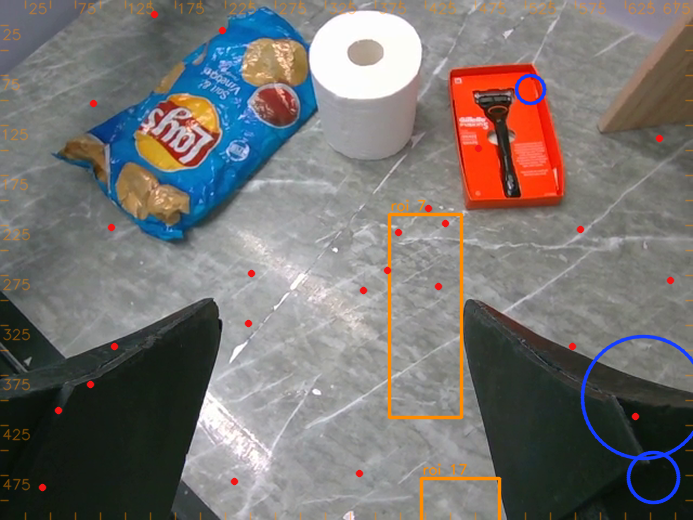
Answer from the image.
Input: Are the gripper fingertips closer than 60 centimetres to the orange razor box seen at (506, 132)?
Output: Yes
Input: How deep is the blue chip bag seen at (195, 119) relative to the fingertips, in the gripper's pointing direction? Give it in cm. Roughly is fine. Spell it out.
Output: Thirty-three centimetres
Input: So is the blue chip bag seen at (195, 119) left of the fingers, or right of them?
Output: Left
